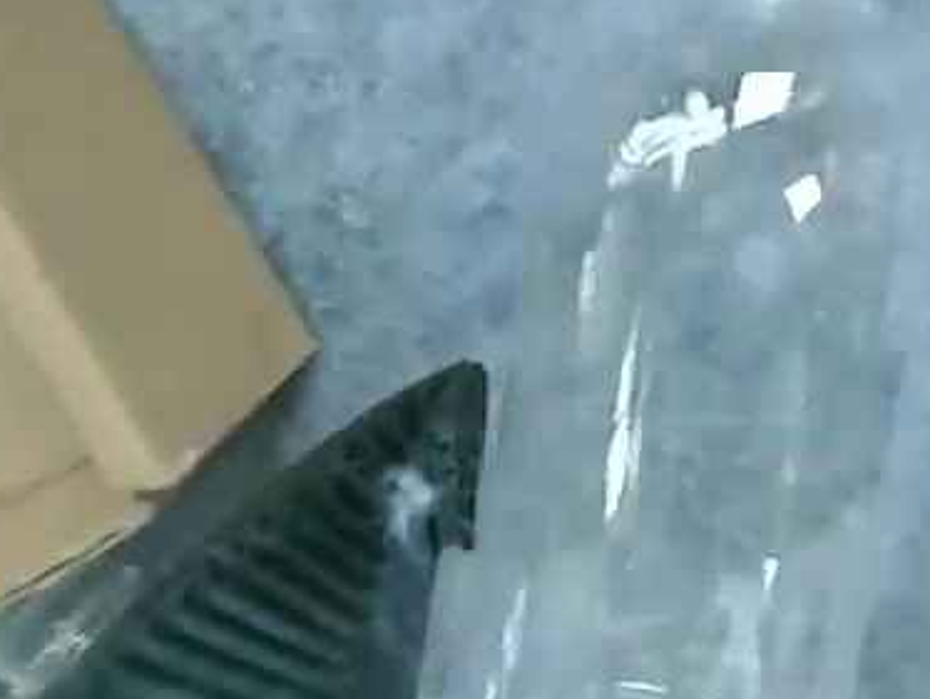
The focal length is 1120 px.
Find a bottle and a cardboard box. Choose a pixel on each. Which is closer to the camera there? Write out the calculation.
Bottle: at (647, 625), depth ~ 14.5 cm
Cardboard box: at (28, 309), depth ~ 10.1 cm
Depths: 10.1 < 14.5
Answer: cardboard box
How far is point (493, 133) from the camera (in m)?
0.134
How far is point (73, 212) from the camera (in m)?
0.110
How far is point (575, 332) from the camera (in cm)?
13.8
